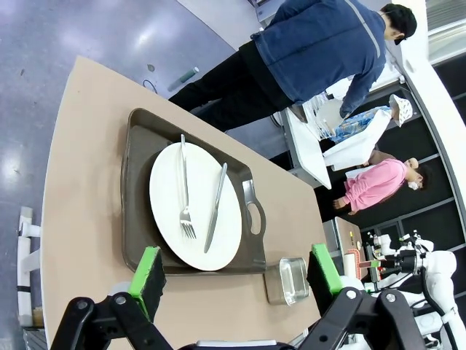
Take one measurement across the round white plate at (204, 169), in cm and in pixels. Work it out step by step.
True size: about 24.9 cm
Edges: (171, 145), (220, 268)
Apparent size = sqrt((220 - 171)^2 + (268 - 145)^2) = 132 px
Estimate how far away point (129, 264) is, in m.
0.335
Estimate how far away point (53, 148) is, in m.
0.310
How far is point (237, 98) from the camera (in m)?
1.206
